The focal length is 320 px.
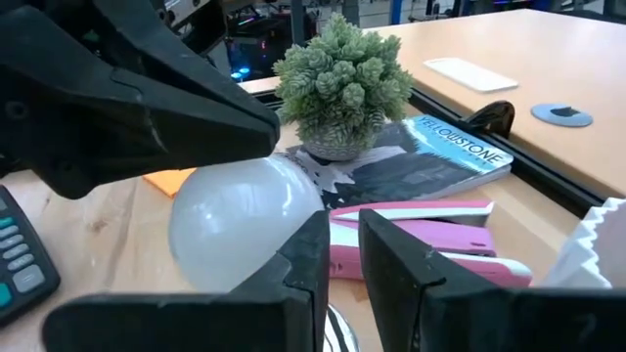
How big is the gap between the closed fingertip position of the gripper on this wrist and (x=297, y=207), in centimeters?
2.3

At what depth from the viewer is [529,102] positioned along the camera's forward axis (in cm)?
50.2

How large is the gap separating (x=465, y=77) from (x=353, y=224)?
19.08 inches

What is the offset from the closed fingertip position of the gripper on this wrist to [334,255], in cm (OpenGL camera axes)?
(0.6, -4.3, -13.1)

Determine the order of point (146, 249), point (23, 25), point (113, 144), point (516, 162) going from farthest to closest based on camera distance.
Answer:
point (516, 162) → point (146, 249) → point (113, 144) → point (23, 25)

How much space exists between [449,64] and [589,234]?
0.633 m

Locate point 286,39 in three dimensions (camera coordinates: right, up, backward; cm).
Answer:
(-22.4, 115.4, -272.5)

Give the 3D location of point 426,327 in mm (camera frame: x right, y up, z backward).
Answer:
(20, -27, -56)

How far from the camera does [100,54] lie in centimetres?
12.0

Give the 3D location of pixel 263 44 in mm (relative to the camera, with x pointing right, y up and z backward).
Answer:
(-394, 1050, -2574)

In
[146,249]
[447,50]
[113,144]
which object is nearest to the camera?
[113,144]

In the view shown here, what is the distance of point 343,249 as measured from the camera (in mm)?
239

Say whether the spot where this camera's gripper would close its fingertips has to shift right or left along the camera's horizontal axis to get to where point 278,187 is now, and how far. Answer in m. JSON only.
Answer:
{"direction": "left", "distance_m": 0.024}

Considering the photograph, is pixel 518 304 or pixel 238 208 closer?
pixel 518 304

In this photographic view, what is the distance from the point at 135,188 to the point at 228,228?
30.6 cm

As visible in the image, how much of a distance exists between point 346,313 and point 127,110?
19.8cm

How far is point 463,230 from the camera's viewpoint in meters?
0.251

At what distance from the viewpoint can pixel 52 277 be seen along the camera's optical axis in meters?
0.252

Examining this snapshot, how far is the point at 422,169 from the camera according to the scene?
1.155 ft

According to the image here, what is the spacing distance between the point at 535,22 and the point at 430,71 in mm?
570

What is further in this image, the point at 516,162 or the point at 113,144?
the point at 516,162

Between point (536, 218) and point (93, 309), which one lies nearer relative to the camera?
point (93, 309)

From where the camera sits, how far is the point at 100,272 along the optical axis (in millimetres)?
273

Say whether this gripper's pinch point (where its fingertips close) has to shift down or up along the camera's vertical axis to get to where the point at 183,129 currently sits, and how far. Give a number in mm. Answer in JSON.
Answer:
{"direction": "up", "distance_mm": 33}

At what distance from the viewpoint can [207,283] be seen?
0.400ft

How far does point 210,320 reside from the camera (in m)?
0.034

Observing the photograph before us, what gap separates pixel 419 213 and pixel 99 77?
0.237 metres
